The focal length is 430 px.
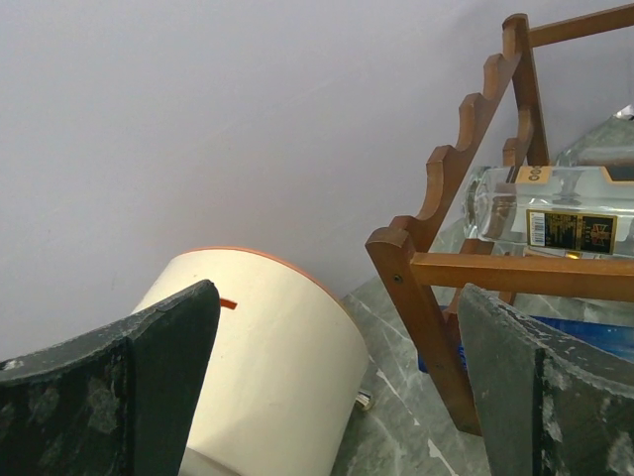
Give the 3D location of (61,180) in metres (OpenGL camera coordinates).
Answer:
(-0.281, 0.063, -0.497)

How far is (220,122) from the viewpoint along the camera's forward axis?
52.4 centimetres

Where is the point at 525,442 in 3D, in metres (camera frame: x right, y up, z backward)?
(0.044, -0.044, -0.087)

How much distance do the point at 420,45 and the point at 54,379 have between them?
59.4cm

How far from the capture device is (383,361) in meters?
0.545

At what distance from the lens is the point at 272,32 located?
0.503m

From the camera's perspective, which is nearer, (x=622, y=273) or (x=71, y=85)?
(x=622, y=273)

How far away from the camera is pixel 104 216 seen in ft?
1.724

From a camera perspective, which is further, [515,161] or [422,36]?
[422,36]

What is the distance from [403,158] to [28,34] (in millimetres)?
454

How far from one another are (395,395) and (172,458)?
1.397 ft

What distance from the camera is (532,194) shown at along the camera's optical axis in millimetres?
374

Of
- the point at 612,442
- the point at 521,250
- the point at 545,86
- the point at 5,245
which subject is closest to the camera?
the point at 612,442

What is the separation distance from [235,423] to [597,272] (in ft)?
0.843

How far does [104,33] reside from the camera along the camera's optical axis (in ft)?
1.497

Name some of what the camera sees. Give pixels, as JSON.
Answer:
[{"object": "clear labelled bottle", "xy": [599, 208]}]

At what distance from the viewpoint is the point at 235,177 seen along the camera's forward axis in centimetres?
55.6

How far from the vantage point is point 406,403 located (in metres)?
0.484
